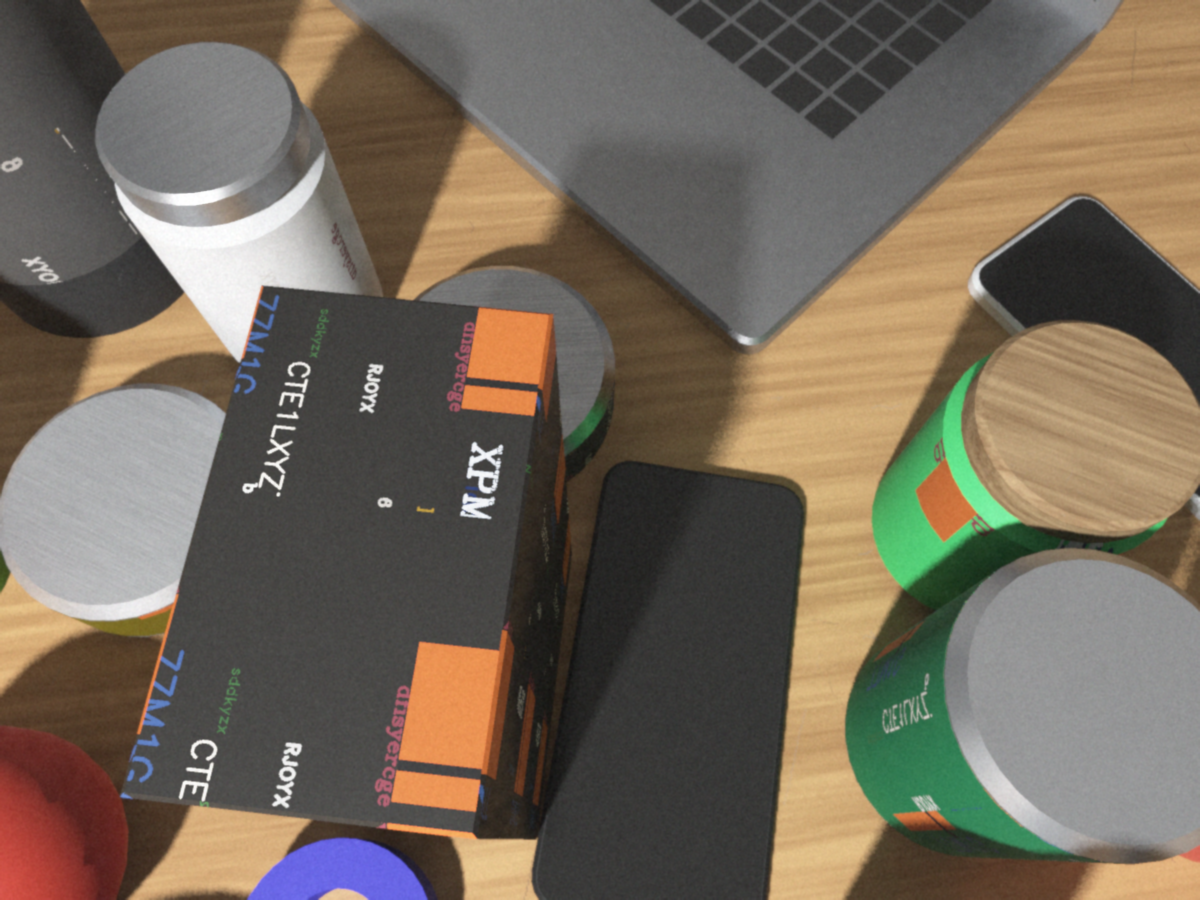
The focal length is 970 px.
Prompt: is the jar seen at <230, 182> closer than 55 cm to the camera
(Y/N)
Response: Y

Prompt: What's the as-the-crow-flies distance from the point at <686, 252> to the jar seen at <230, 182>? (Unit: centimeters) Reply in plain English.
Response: Best guess: 18.0 cm.

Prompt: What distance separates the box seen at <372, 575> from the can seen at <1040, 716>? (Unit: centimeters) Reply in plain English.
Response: Best guess: 15.9 cm.

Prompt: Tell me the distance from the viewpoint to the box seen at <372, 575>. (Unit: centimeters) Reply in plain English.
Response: The depth is 17.2 cm.

